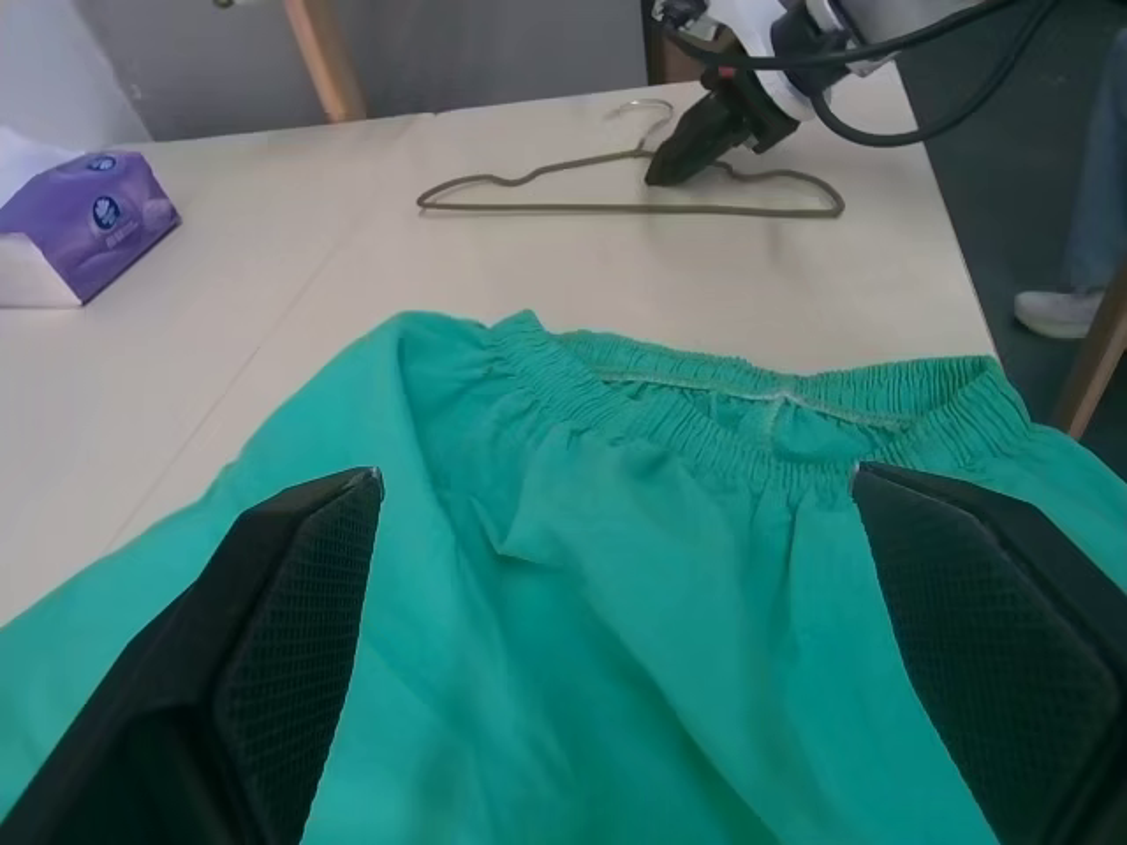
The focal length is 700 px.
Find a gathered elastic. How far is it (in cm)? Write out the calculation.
Pixel: (937, 414)
Opposite edges: (525, 387), (1028, 436)
Span in the image = √((1028 - 525)² + (436 - 387)²) = 505 px
Physical span ≈ 18.1 cm
Distance from the camera = focal length · physical span / span in the image = 700 · 18.1 / 505 = 25.1 cm
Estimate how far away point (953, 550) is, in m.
0.078
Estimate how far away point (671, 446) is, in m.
0.252
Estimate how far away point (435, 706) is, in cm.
20.5
